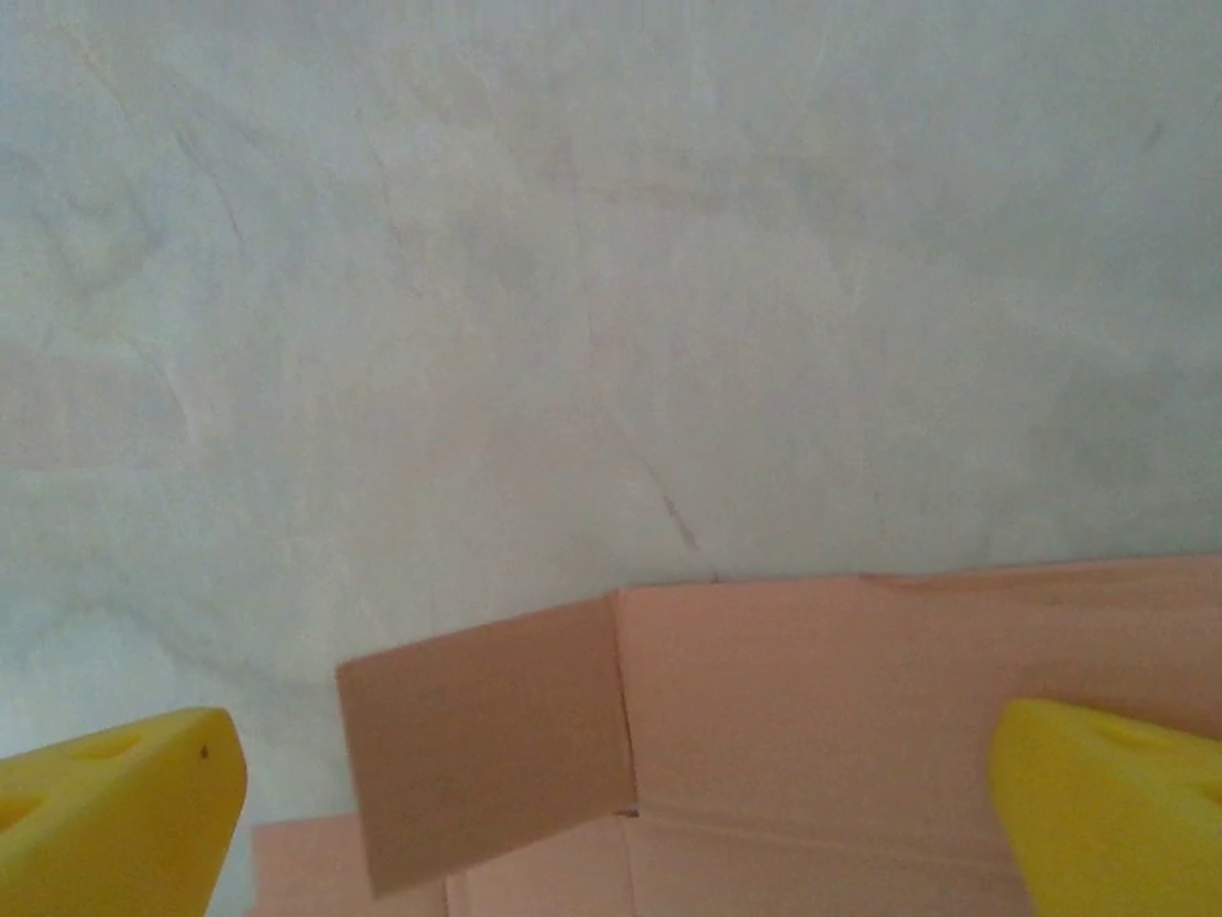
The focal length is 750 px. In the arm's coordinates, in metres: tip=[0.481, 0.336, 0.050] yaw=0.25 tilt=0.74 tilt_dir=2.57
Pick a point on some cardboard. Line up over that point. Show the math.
Cardboard: at (812, 717)
Going straight down, the gripper lands at: (712, 693)
Gap right in the picture ≈ 0.015 m
Gap up in the picture ≈ -0.002 m
Picture right, in the arm's axes = (cos(yaw), sin(yaw)) = (cos(0.25), sin(0.25)) = (0.969, 0.247)
Picture up, in the arm's axes = (-sin(yaw), cos(yaw)) = (-0.247, 0.969)
Move = gap right × picture right + gap up × picture up = 0.015 × (0.969, 0.247) + (-0.002) × (-0.247, 0.969) = (0.015, 0.002) m
Target = tip + move = (0.481, 0.336) + (0.015, 0.002) = (0.496, 0.338) m
Length of the move = √(0.015² + 0.002²) = 0.015 m
Lined up to begin with (within 0.02 m)? 0.015 < 0.02, so yes
